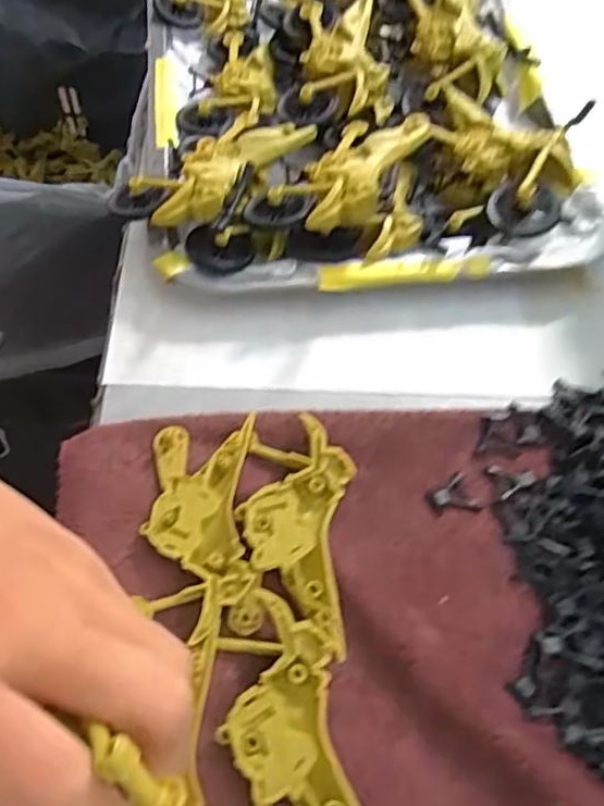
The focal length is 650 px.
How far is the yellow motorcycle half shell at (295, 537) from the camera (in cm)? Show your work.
Edges: (303, 415), (340, 661)
Real size ≈ 11.1 cm
Size in the image = √((340 - 303)² + (661 - 415)²) = 249 px
Distance from the camera = focal length · real size / size in the image = 650 · 11.1 / 249 = 29.0 cm
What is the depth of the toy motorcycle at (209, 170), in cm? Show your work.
Edges: (151, 224), (315, 126)
Real size ≈ 10.9 cm
Size in the image = √((315 - 151)² + (224 - 126)²) = 191 px
Distance from the camera = focal length · real size / size in the image = 650 · 10.9 / 191 = 37.1 cm
